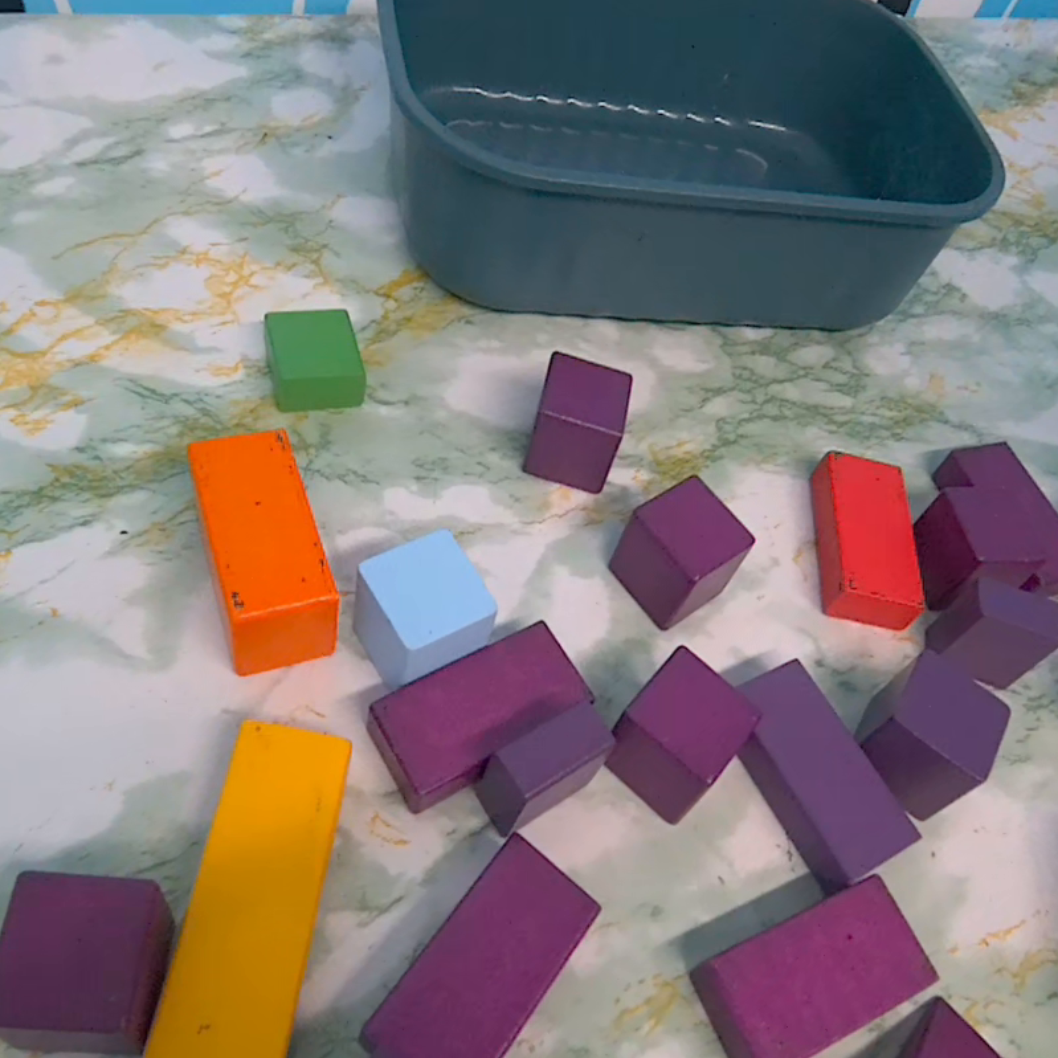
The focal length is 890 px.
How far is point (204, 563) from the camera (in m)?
0.272
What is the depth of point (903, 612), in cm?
30.3
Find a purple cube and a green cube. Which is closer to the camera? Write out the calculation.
Purple cube: pixel (85, 930), depth ≈ 18.8 cm
Green cube: pixel (314, 356), depth ≈ 30.5 cm
Comparison: 18.8 < 30.5
Closer to the camera: purple cube
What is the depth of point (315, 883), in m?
0.217
